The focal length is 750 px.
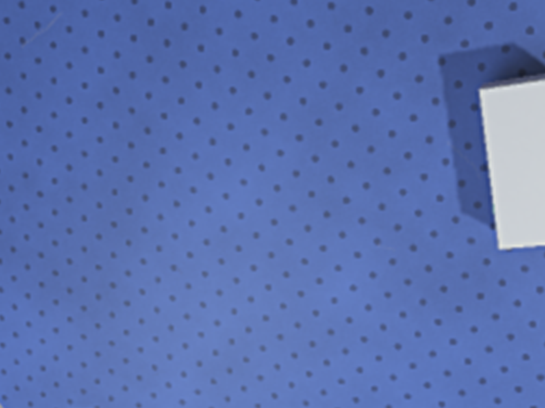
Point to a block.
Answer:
(526, 161)

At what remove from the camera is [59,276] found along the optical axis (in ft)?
1.154

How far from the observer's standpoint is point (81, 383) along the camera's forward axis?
363mm

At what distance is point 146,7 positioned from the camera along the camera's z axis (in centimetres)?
30.5

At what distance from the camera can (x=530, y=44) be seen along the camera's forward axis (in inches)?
10.27

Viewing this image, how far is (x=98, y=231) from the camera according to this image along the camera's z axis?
13.33 inches

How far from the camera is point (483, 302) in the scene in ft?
0.948

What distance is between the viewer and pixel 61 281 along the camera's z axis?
1.155ft

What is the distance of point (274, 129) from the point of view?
300 millimetres
